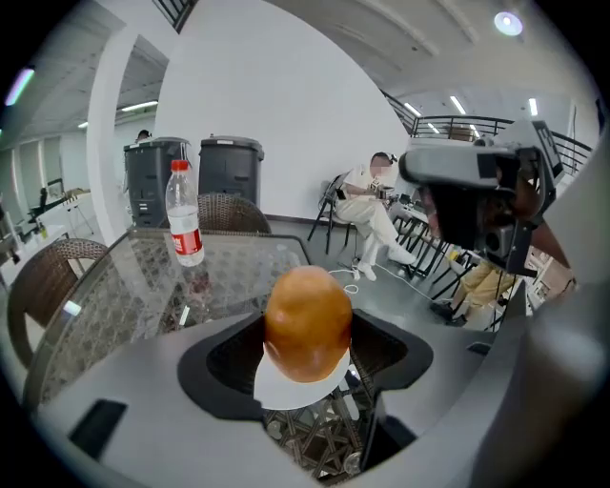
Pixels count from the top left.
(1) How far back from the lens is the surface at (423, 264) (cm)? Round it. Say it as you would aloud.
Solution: one hundred eighty-eight centimetres
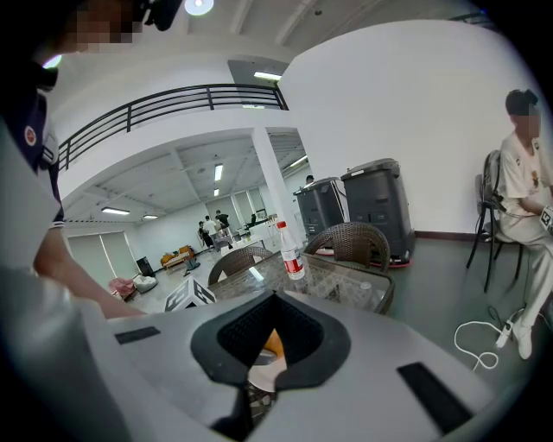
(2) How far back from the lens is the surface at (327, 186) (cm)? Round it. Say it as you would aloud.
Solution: one hundred fifty-six centimetres
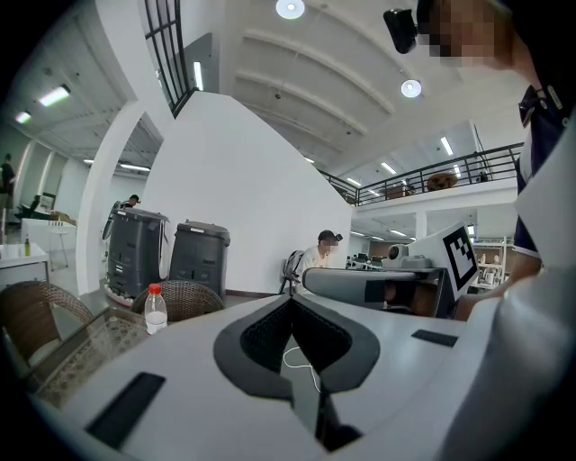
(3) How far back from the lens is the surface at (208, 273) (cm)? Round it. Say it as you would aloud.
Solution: one hundred seventeen centimetres
